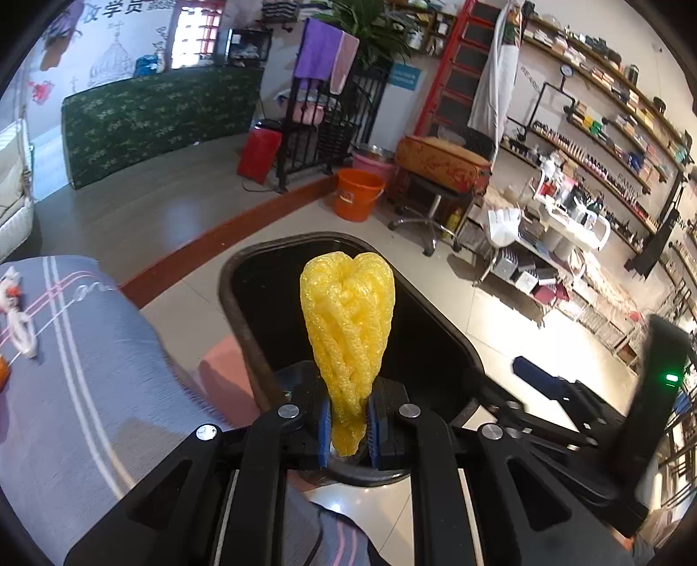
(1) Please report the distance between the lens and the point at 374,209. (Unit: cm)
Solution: 180.8 centimeters
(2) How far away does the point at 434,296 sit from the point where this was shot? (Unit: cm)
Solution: 129.3 centimeters
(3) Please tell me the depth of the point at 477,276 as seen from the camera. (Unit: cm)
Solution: 154.2 centimeters
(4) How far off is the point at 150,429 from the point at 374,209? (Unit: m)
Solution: 1.848 meters
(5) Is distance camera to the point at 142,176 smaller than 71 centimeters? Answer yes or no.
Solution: no
